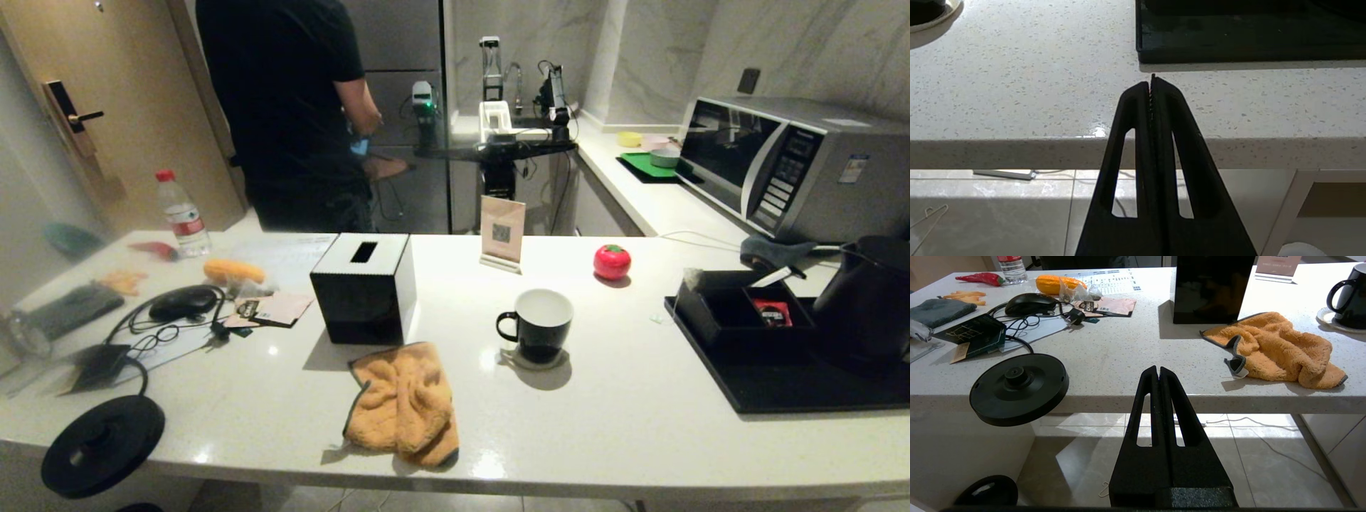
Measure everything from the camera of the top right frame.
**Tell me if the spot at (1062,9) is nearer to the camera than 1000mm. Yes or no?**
Yes

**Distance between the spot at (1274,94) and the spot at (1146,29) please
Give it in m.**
Around 0.140m, point to point.

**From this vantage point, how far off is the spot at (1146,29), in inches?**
The spot at (1146,29) sits about 15.3in away.

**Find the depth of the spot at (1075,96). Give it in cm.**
32.4cm.

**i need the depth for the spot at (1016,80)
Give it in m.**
Looks like 0.341m.

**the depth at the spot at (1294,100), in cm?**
Estimated at 31.8cm.

